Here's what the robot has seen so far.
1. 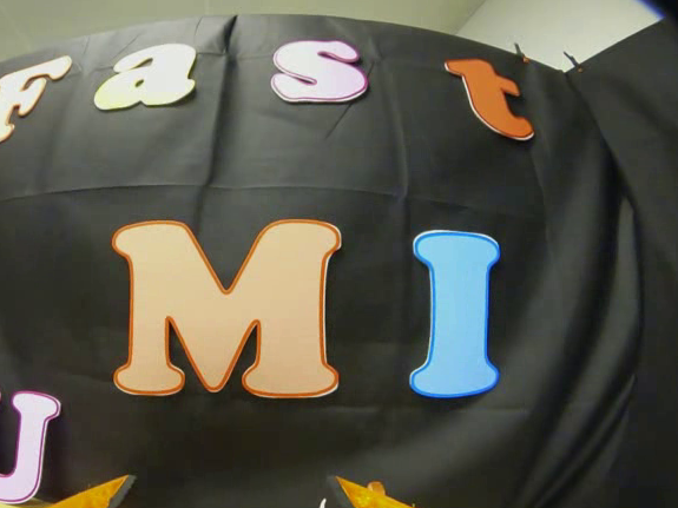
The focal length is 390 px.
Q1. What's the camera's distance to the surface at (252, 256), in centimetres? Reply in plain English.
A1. 60.7 cm.

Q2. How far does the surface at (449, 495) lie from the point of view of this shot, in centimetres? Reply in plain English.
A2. 52.2 cm or so.

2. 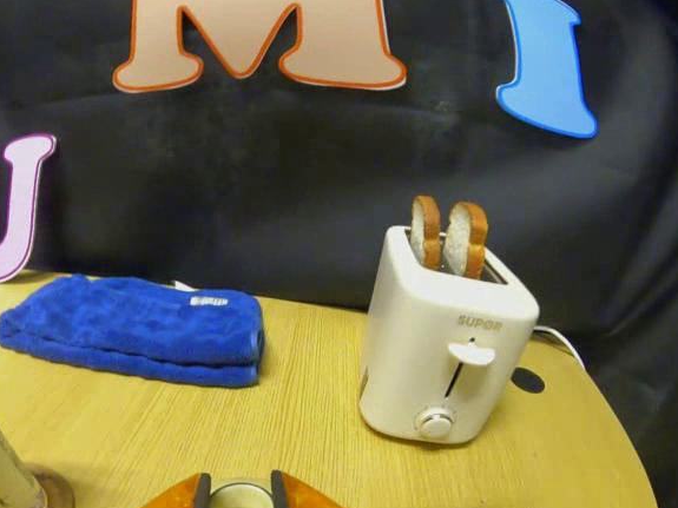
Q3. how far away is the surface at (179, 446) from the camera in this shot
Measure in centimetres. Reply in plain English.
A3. That's 26.3 cm.

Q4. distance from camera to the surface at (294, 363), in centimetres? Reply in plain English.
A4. 42.4 cm.

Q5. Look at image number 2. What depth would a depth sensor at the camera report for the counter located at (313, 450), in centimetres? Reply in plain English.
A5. 29.1 cm.

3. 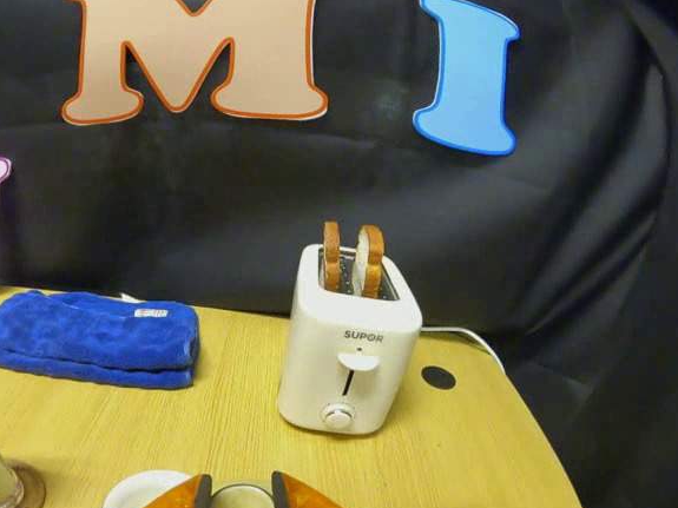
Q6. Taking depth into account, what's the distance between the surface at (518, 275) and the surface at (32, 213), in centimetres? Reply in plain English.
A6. They're about 86.8 cm apart.

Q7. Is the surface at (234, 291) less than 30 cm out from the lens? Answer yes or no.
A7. no

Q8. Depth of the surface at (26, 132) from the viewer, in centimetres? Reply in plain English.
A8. It's roughly 46.2 cm from the lens.

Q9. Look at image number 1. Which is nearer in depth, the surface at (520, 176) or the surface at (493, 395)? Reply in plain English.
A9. The surface at (493, 395), it seems.

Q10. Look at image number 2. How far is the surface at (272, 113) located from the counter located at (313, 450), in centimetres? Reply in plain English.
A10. Looks like 46.3 cm.

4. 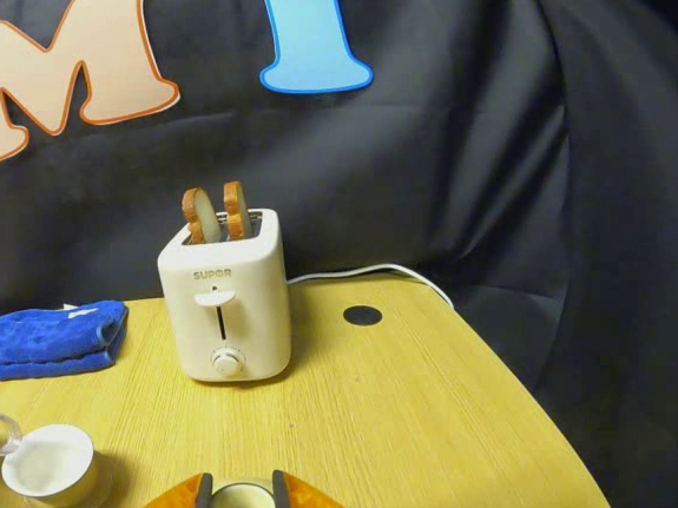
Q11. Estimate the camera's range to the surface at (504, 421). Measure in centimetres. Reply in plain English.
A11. Depth: 32.0 cm.

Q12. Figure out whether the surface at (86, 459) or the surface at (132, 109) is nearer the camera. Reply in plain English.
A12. The surface at (86, 459) is closer to the camera.

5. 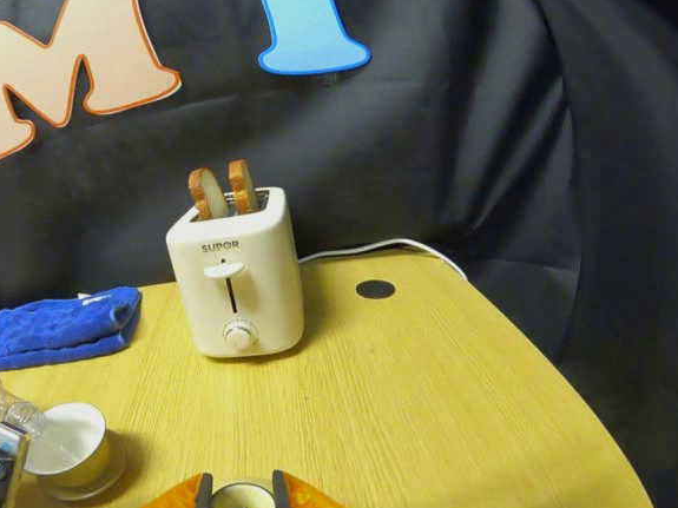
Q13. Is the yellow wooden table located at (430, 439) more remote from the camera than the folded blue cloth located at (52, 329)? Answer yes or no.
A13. no

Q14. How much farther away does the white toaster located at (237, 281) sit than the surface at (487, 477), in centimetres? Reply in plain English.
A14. Around 13.5 cm, I think.

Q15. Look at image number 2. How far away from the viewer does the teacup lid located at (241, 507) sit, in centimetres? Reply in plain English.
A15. I'd estimate 10.6 cm.

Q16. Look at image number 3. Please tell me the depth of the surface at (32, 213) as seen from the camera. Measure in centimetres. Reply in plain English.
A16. Estimated at 52.5 cm.

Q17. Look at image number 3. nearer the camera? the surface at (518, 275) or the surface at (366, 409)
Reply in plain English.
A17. The surface at (366, 409) sits closer.

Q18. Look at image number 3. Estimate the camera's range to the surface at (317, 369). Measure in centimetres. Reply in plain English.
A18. It's 34.8 cm away.

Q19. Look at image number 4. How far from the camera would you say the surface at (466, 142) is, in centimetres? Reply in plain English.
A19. I'd say 58.3 cm.

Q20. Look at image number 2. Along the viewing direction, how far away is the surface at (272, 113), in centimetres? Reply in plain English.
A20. Roughly 48.6 cm.

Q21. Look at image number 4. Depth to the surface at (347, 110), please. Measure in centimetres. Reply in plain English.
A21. Somewhere near 55.5 cm.

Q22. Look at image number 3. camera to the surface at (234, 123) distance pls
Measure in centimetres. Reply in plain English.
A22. The camera is 51.3 cm from the surface at (234, 123).

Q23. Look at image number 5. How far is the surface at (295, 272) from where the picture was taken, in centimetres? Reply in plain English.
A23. It's about 39.6 cm away.

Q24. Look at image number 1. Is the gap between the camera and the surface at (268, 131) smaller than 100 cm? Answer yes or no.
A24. yes

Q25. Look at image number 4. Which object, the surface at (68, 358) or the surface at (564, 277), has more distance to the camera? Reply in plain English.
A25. The surface at (564, 277), it's more distant.

